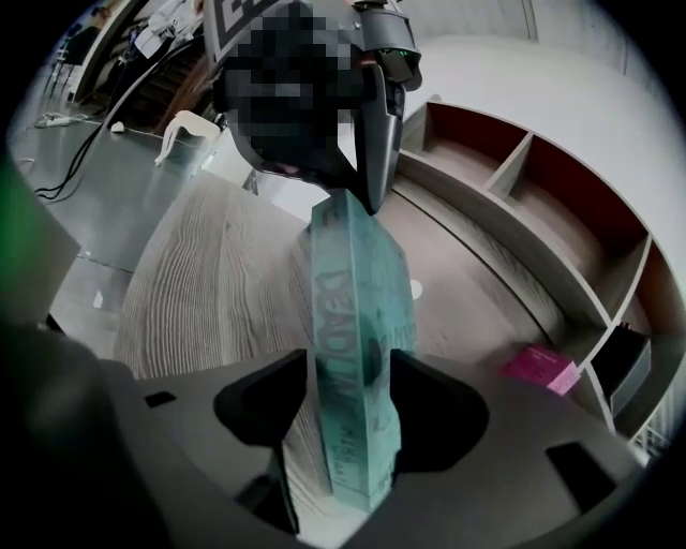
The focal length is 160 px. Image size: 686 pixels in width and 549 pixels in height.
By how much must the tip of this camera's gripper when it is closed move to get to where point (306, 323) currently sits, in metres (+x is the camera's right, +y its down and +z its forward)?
(-0.050, 0.018, 0.112)

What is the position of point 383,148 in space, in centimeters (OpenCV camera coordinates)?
(2.3, -8.0, 8.9)

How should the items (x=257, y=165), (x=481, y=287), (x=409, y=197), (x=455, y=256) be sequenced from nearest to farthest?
(x=257, y=165) < (x=481, y=287) < (x=455, y=256) < (x=409, y=197)

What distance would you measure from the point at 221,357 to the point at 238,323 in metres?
0.041

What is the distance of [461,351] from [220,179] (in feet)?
2.247

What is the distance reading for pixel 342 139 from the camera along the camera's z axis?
72.7 centimetres

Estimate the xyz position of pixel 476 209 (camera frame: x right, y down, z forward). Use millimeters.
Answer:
(261, -127, 264)

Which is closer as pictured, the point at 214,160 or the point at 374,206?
the point at 374,206

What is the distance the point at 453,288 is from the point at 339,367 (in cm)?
34.3

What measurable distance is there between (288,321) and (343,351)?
13.7cm

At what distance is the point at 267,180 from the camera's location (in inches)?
51.56

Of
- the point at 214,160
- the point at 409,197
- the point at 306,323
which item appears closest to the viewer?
the point at 306,323

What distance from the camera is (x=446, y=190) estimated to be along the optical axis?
31.0cm

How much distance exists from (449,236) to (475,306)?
6.78 inches

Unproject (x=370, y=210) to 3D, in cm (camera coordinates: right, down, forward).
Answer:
(2.0, -5.2, 13.1)

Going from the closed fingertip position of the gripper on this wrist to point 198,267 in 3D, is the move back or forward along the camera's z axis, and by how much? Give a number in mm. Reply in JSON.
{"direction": "forward", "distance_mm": 45}

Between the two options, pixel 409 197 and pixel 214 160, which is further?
pixel 214 160

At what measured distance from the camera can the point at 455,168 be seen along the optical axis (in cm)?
36.6

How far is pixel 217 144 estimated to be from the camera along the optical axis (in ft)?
2.326

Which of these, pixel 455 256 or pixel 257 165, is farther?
pixel 455 256

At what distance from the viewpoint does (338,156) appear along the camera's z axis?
0.349 ft

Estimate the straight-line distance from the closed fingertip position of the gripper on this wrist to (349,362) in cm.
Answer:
2.5

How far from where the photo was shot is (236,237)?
9.14 inches

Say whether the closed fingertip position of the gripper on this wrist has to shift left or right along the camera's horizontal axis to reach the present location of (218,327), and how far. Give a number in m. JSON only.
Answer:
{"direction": "left", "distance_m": 0.116}

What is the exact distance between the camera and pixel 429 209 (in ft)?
1.266

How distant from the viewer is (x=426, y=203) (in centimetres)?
39.2

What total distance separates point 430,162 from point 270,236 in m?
0.369
